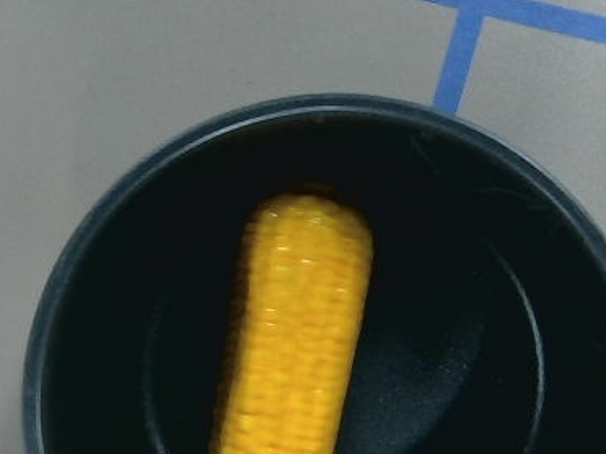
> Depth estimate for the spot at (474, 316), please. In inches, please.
The depth is 11.2 in.
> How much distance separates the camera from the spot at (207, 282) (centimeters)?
Its depth is about 29.0 cm.
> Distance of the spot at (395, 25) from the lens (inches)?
Looks like 11.6 in.
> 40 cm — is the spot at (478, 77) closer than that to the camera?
Yes
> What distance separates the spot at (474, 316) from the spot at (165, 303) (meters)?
Approximately 0.118 m.
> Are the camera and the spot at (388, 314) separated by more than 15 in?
No
